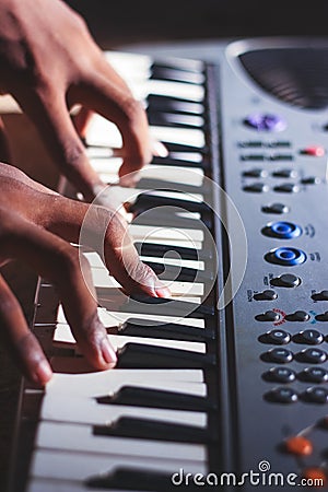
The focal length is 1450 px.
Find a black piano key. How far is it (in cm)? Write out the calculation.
Pixel: (154, 431)
Edge pixels: (93, 426), (213, 435)
Size in the image = √((213 - 93)² + (435 - 426)²) = 120 px
True size ≈ 8.3 cm
Distance = focal length · true size / size in the image = 1450 · 8.3 / 120 = 100.3 cm
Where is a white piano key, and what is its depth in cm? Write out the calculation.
Pixel: (101, 464)
Edge pixels: (33, 464), (206, 466)
Size in the image = √((206 - 33)² + (466 - 464)²) = 173 px
True size ≈ 11.6 cm
Distance = focal length · true size / size in the image = 1450 · 11.6 / 173 = 97.2 cm
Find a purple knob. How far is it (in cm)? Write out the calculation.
Pixel: (266, 123)
Edge pixels: (244, 120), (285, 125)
Size in the image = √((285 - 244)² + (125 - 120)²) = 41 px
True size ≈ 4.2 cm
Distance = focal length · true size / size in the image = 1450 · 4.2 / 41 = 148.5 cm
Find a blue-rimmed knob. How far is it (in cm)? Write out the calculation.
Pixel: (285, 256)
Edge pixels: (265, 256), (305, 257)
Size in the image = √((305 - 265)² + (257 - 256)²) = 40 px
True size ≈ 3.3 cm
Distance = focal length · true size / size in the image = 1450 · 3.3 / 40 = 119.6 cm
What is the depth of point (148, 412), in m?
1.023
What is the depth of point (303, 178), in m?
1.336
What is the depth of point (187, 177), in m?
1.365
